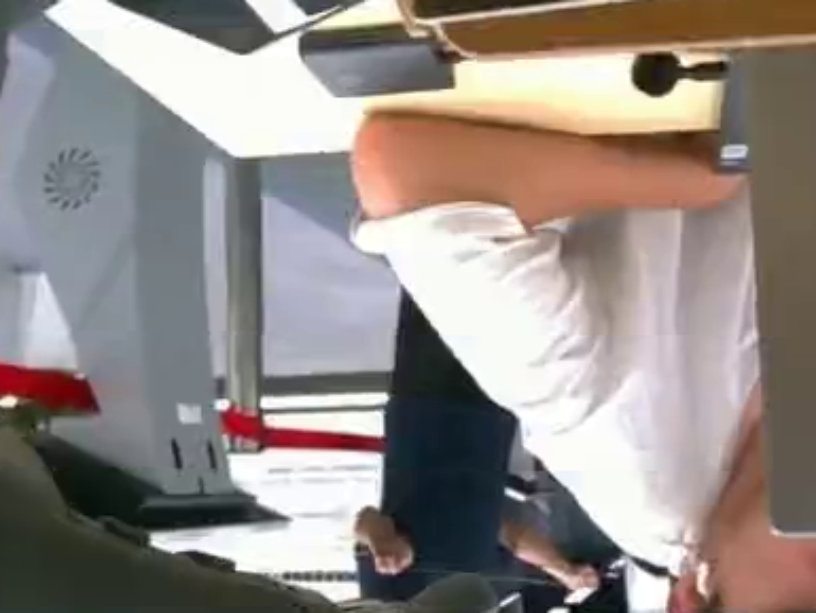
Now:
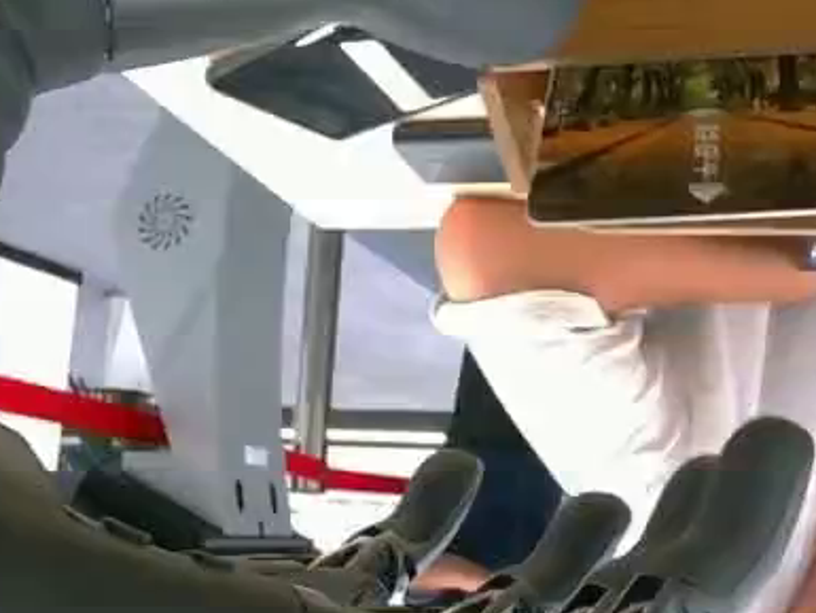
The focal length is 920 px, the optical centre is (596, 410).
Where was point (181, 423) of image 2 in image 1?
[108, 386]
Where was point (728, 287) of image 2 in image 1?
[641, 192]
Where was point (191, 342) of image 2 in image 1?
[112, 302]
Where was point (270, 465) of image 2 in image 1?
[205, 423]
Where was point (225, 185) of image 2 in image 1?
[132, 131]
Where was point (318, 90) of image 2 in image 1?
out of view
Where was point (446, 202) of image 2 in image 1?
[357, 120]
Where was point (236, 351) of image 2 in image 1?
[159, 308]
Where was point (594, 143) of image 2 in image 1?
out of view
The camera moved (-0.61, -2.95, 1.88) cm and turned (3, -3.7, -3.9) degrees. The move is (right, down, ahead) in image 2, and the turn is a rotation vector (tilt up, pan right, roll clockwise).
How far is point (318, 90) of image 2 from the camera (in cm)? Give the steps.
In image 1: out of view, so can't triangulate
Estimated depth ≈ 40.8 cm
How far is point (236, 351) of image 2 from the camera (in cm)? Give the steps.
In image 1: (159, 308)
Lens distortion: small
With the camera's turn undone = (159, 308) rotated by (-3, 3.7, 3.9) degrees = (238, 332)
Disparity in y = 332 - 351 = -19 px
Pixels from centre = 332 - 410 = -78 px
Depth = (focal length × move down - pixels from centre × move ahead) / disparity = (920 × (-2.95) - (-78) × 1.88) / (-19) = (-2714 - (-146.64)) / (-19) = -2567.36 / (-19) = 135.1 cm
